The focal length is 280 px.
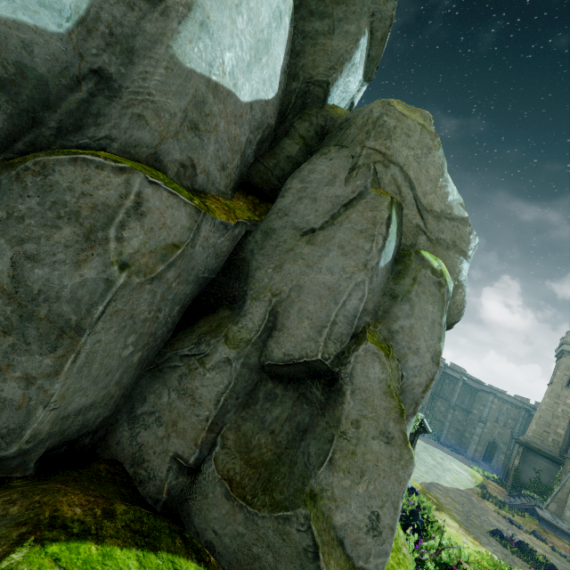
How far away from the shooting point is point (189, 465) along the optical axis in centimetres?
361

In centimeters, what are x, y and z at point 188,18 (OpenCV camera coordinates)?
(-123, -340, 363)

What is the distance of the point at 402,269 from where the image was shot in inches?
183

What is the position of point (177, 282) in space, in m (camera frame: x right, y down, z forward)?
(-1.55, -0.03, 4.11)

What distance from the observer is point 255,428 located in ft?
13.0

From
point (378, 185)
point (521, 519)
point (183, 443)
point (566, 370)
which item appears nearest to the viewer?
point (183, 443)

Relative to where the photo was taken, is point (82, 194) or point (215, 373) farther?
point (215, 373)

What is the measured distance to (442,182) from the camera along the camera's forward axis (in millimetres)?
5480

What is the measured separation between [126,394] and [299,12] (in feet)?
29.5

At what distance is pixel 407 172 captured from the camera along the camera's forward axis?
514cm

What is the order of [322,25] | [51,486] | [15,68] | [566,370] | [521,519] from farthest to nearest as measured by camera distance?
[566,370] → [521,519] → [322,25] → [15,68] → [51,486]

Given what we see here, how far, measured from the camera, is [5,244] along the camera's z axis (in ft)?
9.36

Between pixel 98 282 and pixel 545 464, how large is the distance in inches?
1488

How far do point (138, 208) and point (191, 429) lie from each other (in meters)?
2.85

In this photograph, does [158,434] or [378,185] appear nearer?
[158,434]

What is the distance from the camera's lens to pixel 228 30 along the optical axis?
4246 mm

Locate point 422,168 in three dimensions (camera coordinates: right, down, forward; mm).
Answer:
(2548, -2152, 5277)

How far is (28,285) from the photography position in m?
2.87

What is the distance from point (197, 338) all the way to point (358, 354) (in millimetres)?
2394

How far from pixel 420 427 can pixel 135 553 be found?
44.2 ft

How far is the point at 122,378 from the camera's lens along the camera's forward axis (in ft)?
12.6

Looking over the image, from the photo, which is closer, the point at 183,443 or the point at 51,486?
the point at 51,486

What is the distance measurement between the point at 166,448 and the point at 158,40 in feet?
17.0
